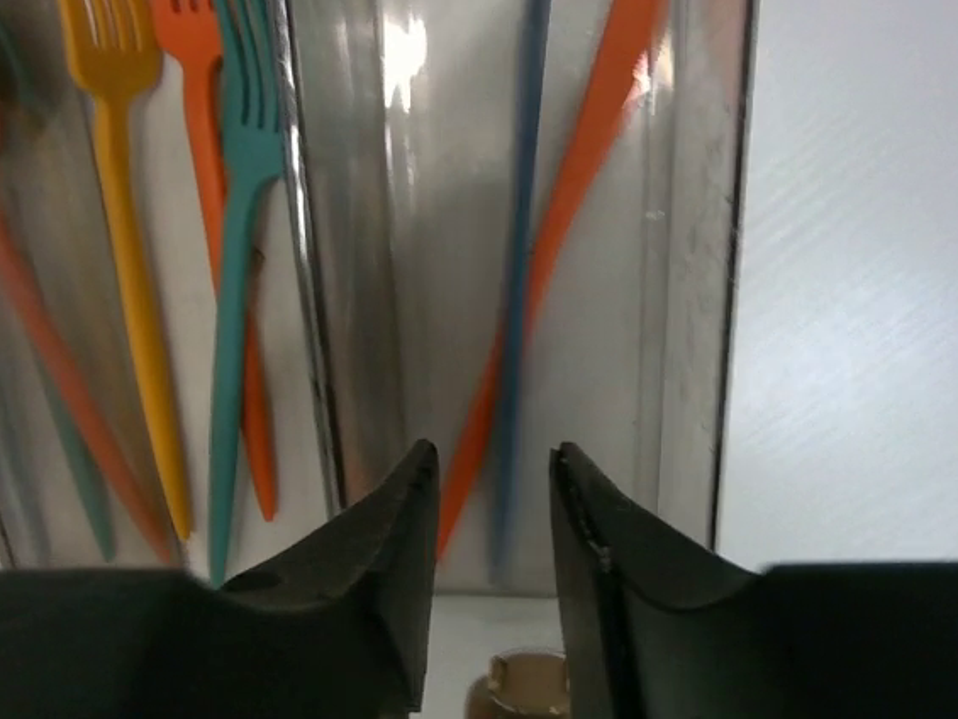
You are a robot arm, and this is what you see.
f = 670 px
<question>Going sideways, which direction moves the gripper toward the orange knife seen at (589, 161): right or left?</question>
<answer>right</answer>
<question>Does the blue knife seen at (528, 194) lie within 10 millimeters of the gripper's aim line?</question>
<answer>no</answer>
